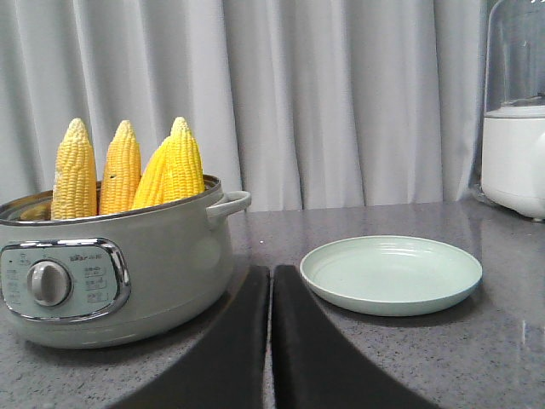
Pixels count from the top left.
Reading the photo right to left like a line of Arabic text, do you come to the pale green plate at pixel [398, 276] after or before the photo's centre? before
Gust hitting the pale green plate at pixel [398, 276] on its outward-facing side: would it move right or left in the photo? left
